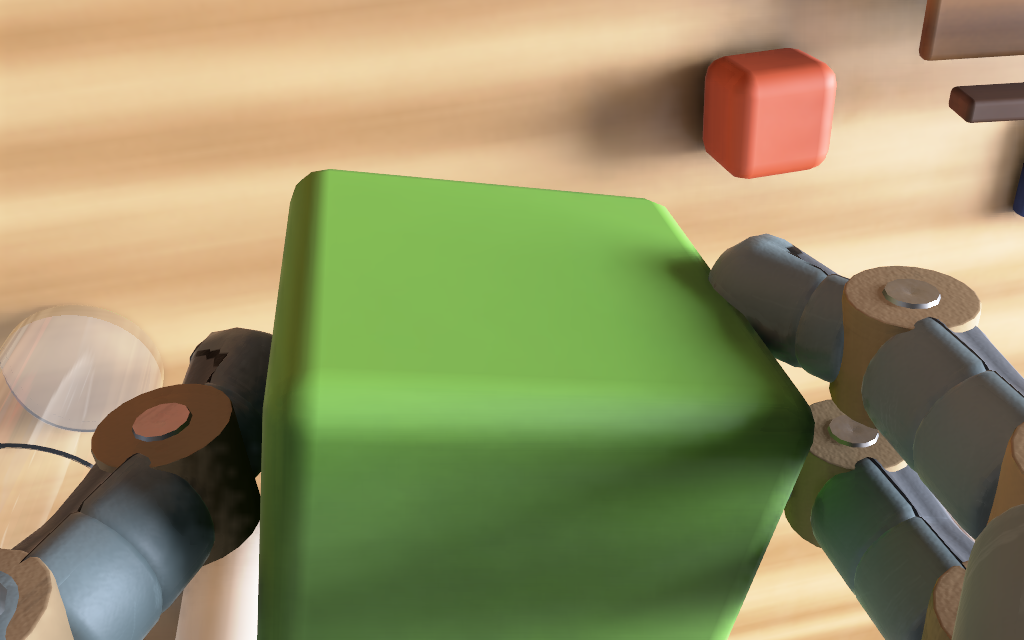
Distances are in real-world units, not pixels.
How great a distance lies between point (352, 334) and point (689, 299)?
0.041 metres

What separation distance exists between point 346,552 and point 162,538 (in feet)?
0.064

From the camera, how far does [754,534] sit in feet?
0.306

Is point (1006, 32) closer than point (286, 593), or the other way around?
point (286, 593)

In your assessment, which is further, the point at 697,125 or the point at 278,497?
the point at 697,125

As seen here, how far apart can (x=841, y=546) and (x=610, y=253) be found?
1.70 inches

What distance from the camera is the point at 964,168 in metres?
0.377

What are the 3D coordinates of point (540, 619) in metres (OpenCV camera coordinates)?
(0.003, 0.033, 0.095)

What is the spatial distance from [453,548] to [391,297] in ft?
0.087

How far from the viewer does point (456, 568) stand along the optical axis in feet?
0.291

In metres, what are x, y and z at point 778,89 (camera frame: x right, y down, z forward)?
(0.092, -0.080, 0.302)

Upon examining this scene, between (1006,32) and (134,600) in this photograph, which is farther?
(1006,32)

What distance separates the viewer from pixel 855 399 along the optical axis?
95 millimetres

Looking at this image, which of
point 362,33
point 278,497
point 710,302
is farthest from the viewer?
point 362,33

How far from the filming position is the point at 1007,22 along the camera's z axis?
303 millimetres

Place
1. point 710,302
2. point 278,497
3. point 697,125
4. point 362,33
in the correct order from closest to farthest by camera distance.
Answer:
point 278,497, point 710,302, point 362,33, point 697,125

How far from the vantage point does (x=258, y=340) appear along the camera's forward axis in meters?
0.113

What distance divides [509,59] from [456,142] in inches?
1.41

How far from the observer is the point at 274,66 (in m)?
0.299

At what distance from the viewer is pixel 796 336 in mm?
99

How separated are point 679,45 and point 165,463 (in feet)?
0.911

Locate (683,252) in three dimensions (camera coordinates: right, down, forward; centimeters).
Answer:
(2.2, -0.9, 11.4)

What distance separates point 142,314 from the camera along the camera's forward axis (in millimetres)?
336
